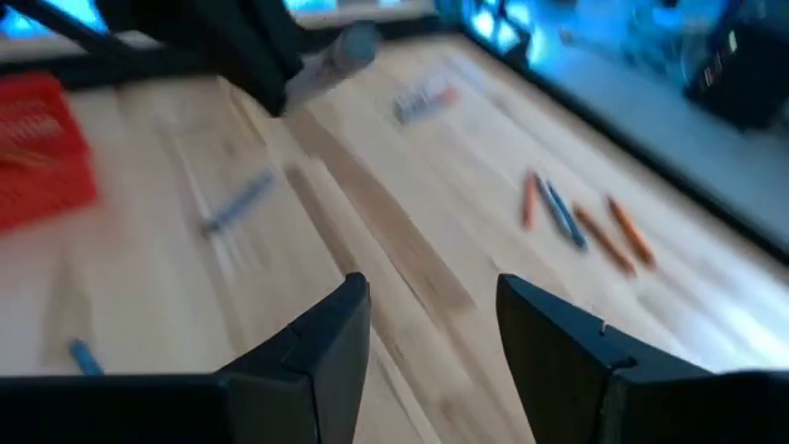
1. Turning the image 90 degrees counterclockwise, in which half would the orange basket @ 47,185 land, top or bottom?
Bottom.
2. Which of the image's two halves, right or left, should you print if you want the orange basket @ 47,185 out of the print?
Right.
